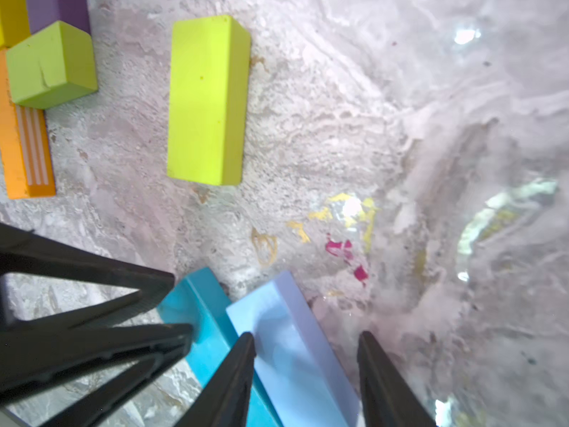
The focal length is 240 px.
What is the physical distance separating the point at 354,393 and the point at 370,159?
9.0 cm

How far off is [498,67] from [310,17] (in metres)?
0.067

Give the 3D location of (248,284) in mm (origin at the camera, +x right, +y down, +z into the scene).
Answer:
(-17, 32, 119)

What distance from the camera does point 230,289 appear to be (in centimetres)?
12.4

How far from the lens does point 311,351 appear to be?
0.092 meters

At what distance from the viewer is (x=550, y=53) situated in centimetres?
6.3

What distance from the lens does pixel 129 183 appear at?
148 millimetres

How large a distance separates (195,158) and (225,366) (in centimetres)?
7.3

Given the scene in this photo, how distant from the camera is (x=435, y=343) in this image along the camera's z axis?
85 millimetres

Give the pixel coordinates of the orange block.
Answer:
(5,147)

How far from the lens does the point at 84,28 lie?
0.473ft

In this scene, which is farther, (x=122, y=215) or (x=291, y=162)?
(x=122, y=215)

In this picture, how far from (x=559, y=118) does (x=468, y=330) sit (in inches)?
2.67

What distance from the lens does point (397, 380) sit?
6.8 cm

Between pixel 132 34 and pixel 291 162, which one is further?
pixel 132 34

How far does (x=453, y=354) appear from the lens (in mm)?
83

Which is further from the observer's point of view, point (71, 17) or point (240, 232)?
point (71, 17)

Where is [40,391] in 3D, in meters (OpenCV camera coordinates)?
(-0.067, 0.045, 0.073)

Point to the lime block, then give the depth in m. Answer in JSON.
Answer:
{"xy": [206, 102], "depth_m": 0.099}
